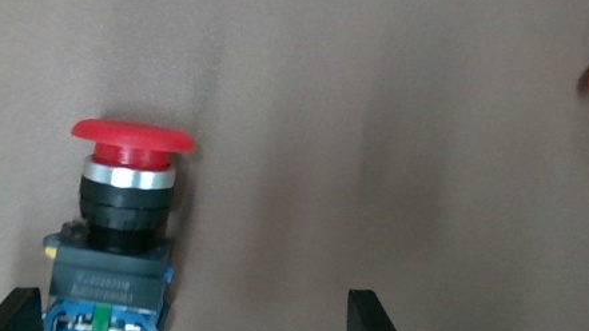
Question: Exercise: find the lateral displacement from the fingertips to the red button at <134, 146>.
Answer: Left 0.7 inches

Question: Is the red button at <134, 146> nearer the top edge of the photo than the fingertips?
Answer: Yes

